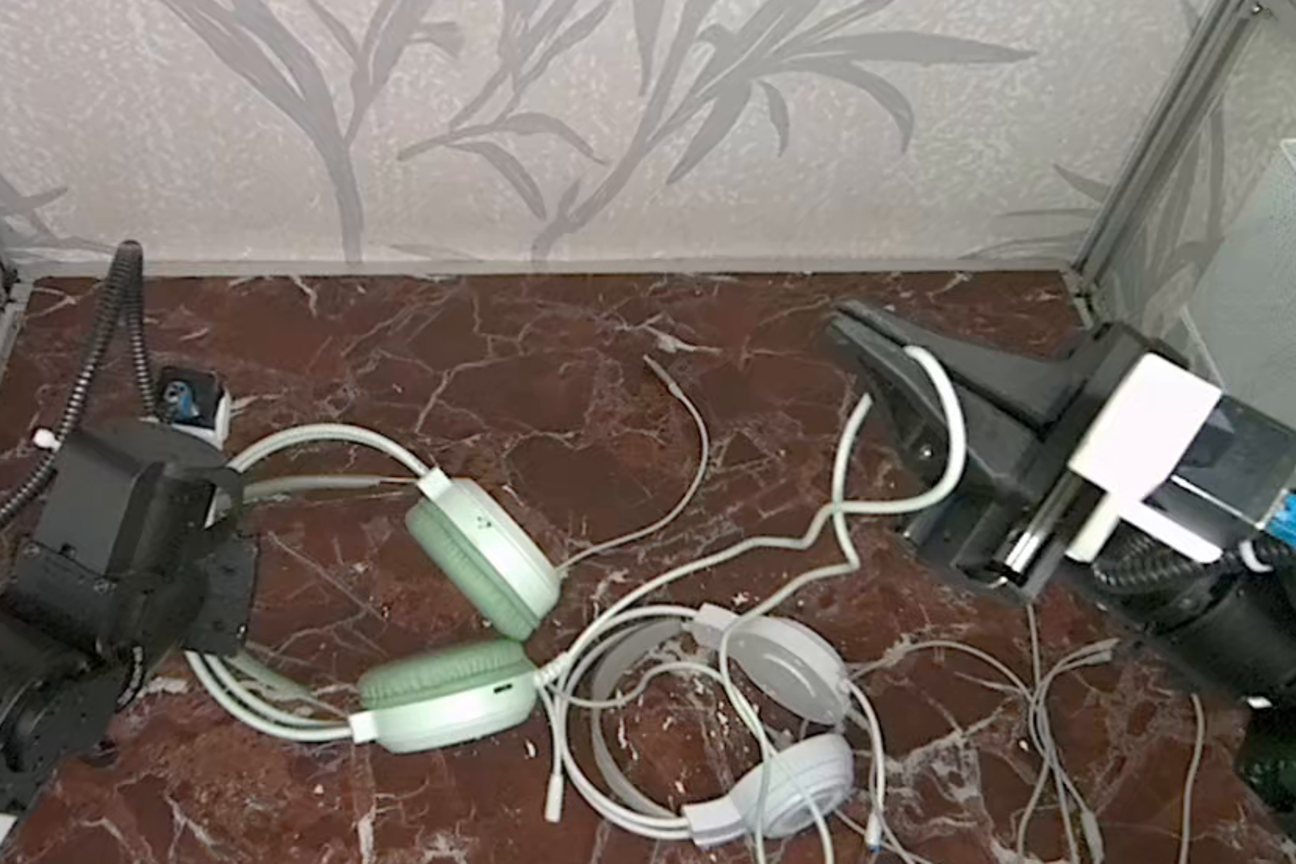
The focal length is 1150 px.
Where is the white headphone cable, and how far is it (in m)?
(972, 775), 0.893 m
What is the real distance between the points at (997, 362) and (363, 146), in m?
0.856
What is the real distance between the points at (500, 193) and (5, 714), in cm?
86.8
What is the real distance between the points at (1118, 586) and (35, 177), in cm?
107.1
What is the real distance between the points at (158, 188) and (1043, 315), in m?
0.938
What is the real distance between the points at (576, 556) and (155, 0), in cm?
62.0
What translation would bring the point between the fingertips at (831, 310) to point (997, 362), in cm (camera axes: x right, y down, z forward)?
4.9, 1.9, -2.3
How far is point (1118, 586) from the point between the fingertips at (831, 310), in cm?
13.5
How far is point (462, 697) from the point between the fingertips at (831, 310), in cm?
33.1
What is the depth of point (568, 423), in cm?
111.4
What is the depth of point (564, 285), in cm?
122.7
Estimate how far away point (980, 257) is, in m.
1.285
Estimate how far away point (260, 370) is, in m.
1.158
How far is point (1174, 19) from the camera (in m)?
1.053
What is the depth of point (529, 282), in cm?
124.3
